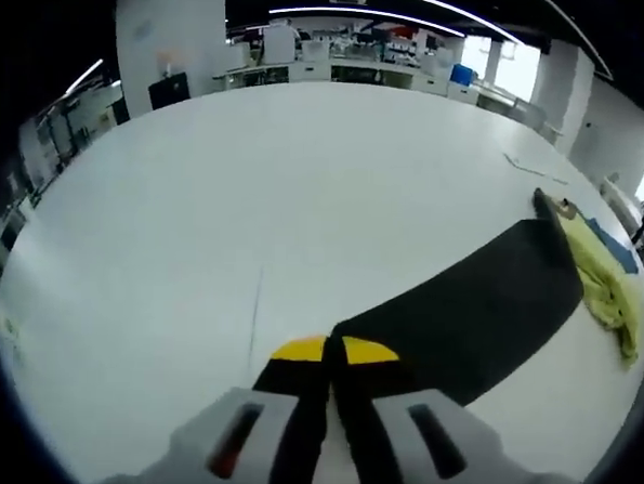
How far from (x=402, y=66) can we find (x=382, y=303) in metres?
2.869

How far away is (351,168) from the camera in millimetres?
279

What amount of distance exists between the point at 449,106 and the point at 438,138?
0.428m

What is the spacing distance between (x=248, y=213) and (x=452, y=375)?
22.3 cm

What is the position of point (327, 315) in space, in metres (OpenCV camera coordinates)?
(0.003, 0.051, 0.152)

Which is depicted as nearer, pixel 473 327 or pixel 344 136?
pixel 473 327

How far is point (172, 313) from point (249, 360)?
7.7cm

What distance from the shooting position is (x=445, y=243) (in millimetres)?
194

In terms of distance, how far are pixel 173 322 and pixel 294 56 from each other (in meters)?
2.353

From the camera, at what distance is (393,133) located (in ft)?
1.211

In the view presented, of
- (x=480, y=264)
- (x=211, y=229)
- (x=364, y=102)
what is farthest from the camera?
(x=364, y=102)

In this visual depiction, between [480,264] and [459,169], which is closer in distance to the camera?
[480,264]

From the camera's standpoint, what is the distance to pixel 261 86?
0.734 meters

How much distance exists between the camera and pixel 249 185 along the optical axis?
0.839 feet

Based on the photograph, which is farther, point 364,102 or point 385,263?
point 364,102

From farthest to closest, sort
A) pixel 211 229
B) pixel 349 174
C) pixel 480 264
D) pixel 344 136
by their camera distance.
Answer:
pixel 344 136 > pixel 349 174 > pixel 211 229 > pixel 480 264

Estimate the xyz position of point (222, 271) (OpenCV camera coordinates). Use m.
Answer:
(-0.083, 0.024, 0.176)

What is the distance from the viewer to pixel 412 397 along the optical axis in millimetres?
57

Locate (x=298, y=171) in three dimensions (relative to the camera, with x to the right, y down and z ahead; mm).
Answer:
(-30, -87, 273)

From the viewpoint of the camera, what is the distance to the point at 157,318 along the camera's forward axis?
143 millimetres

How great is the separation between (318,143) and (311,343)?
0.304 meters

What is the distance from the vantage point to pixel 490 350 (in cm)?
11.1

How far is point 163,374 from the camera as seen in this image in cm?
11.4
